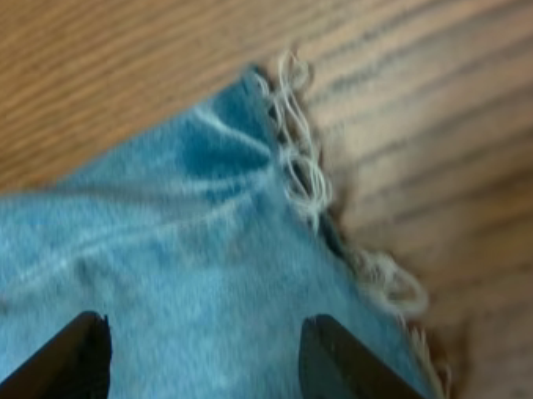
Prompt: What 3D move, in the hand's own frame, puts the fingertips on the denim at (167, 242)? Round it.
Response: 1 cm to the left; 2 cm down; 6 cm forward

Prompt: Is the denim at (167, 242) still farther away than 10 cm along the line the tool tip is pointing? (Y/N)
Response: N

